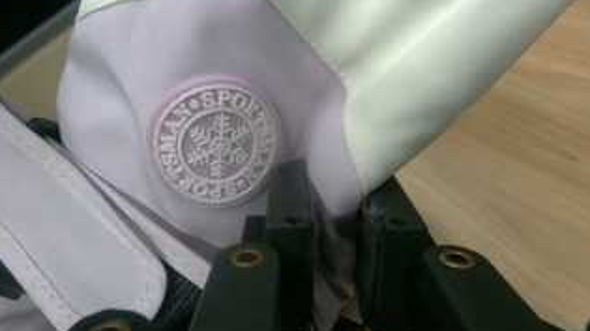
How far does the snowflake badge at pixel <214, 141> lie from the point of view of this shot? [millimetres] A rough figure will do. Digits only. -> 85
How wide is the snowflake badge at pixel <214, 141>, so I know how far to open the claw? [millimetres] A rough figure will do. Digits only. -> 26
